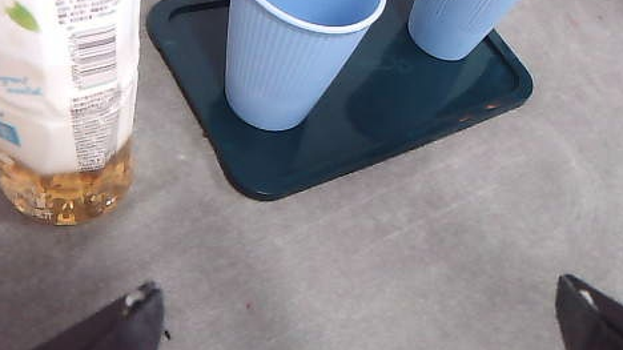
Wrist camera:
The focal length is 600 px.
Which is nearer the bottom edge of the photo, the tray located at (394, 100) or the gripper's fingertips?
The gripper's fingertips are closer to the bottom edge than the tray located at (394, 100).
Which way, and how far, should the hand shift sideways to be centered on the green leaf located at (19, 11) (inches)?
Just about 4.3 inches to the left.
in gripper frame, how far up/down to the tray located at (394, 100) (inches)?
The gripper should go 1.8 inches down.
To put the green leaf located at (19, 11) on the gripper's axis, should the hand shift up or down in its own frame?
Move the gripper up.
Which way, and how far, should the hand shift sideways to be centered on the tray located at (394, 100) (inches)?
Just about 0.9 inches to the right.
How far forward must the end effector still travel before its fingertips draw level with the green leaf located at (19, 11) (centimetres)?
9.2 centimetres ahead.
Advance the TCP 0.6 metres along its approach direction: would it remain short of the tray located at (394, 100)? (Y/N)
N.
